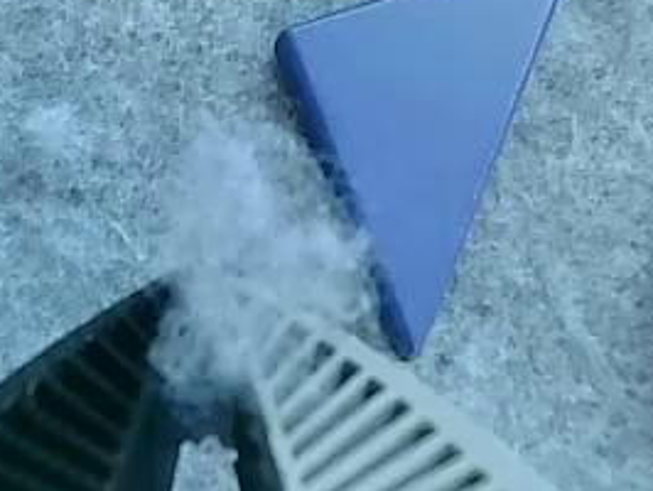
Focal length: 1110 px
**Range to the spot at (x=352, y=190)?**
0.142 m

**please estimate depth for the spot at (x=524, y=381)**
0.151 m

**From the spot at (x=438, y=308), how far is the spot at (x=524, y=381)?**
0.018 m

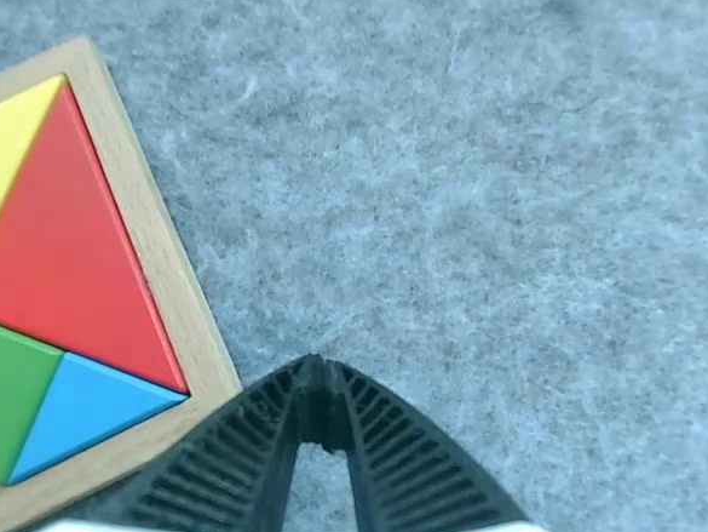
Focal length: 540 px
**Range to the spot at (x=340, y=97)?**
0.155 m

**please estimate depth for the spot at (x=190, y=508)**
0.082 m

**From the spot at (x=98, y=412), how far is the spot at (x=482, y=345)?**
0.094 m

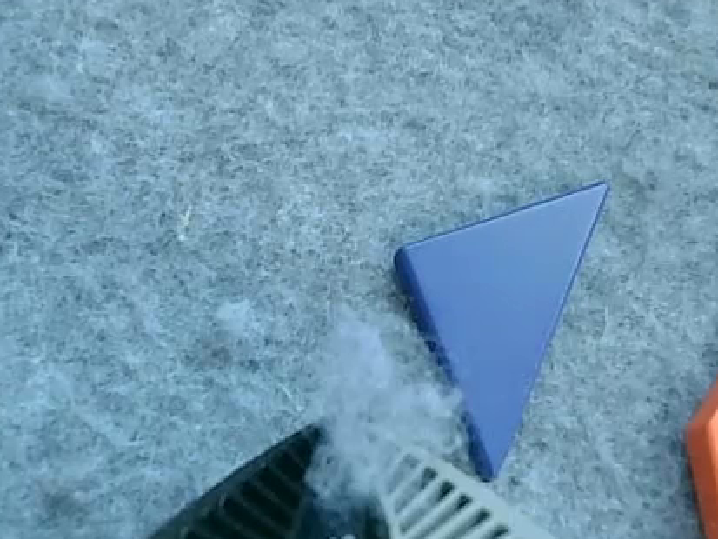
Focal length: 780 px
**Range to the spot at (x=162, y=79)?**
0.160 m

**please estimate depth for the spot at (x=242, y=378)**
0.144 m

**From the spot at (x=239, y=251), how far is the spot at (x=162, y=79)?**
0.039 m

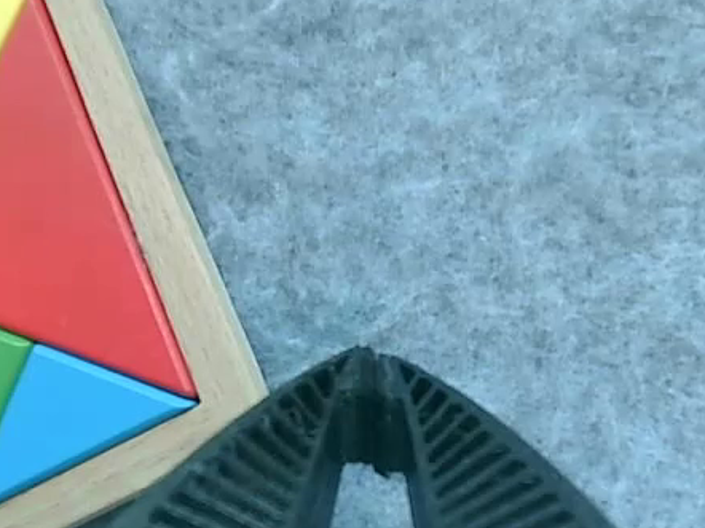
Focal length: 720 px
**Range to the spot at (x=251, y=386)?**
0.134 m

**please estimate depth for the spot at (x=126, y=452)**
0.135 m

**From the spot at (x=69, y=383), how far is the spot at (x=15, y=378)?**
0.010 m

